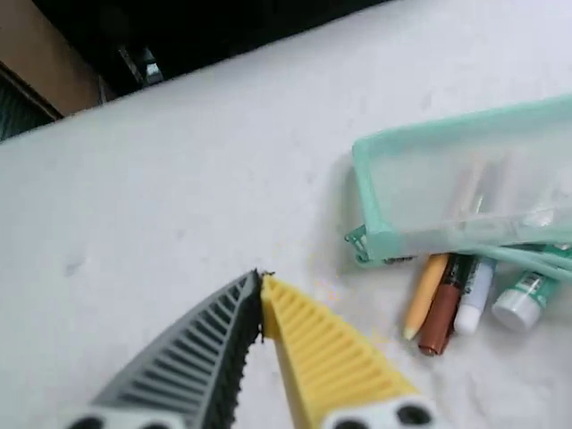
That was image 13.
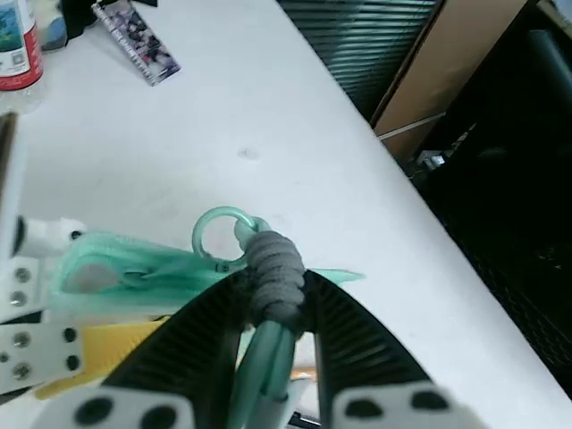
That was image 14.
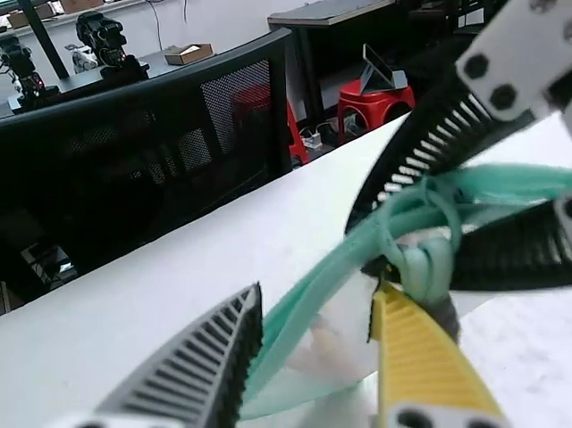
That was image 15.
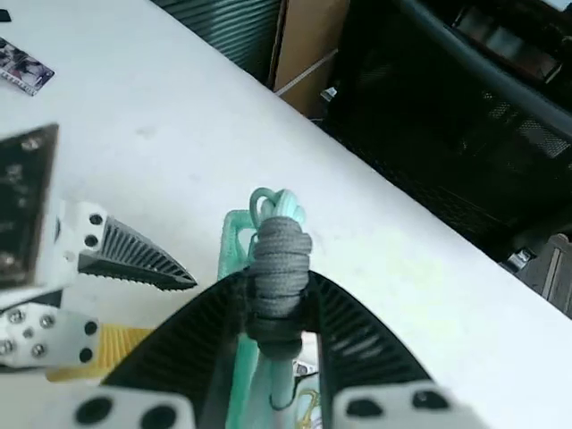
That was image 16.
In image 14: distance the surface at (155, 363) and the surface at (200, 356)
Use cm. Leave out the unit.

0.9

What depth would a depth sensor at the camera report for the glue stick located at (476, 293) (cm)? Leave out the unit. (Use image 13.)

20.5

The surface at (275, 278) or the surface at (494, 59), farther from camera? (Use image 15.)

surface at (275, 278)

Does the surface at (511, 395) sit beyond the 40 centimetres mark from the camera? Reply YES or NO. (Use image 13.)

NO

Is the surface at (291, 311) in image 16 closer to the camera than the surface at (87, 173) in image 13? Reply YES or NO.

YES

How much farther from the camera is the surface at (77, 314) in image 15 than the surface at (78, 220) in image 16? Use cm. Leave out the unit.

22.4

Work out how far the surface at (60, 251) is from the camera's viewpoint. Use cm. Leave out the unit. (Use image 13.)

29.3

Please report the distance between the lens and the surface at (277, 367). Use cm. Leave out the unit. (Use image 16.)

12.4

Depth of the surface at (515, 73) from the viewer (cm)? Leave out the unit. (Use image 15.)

9.3

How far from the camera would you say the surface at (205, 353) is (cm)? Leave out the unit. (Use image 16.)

9.2

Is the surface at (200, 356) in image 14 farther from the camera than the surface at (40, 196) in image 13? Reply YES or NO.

NO

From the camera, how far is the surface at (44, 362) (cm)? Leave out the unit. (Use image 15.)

36.4

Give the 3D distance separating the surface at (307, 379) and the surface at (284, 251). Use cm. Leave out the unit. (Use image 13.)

16.8

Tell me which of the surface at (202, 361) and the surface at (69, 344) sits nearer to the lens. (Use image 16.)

surface at (202, 361)

